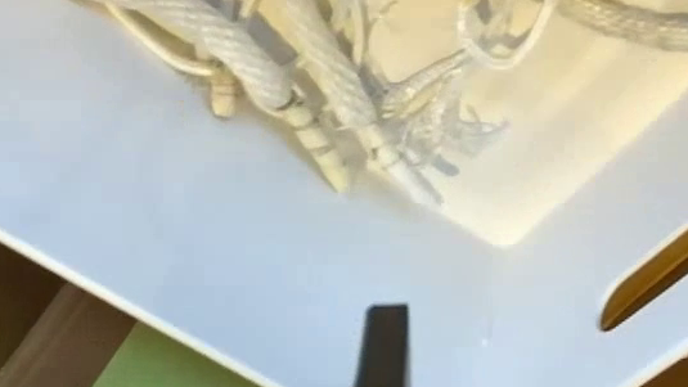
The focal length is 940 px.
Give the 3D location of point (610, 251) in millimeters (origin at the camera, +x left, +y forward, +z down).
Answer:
(-125, 432, 27)

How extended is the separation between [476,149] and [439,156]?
0.021m

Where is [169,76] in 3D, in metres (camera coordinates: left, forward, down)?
(0.088, 0.502, -0.059)

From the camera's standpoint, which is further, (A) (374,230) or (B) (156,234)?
(A) (374,230)

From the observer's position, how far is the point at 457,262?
523 millimetres

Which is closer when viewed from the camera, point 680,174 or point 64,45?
point 680,174

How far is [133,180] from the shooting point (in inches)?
17.87

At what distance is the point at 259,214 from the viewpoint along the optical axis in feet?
1.574

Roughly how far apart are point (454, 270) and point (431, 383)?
81 mm

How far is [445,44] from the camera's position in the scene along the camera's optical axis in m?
0.466

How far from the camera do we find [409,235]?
0.518 meters

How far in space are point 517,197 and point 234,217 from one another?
154 millimetres

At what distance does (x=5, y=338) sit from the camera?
0.486 m

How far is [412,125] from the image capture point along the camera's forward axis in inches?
19.68

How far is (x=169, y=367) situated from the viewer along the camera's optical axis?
0.471 metres

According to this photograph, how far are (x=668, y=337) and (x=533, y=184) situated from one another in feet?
0.545

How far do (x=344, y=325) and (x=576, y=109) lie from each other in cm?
15.9

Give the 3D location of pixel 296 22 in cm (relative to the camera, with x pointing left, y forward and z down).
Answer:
(2.2, 46.9, -8.3)

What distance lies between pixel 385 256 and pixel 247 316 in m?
0.096

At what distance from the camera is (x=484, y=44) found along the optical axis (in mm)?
460
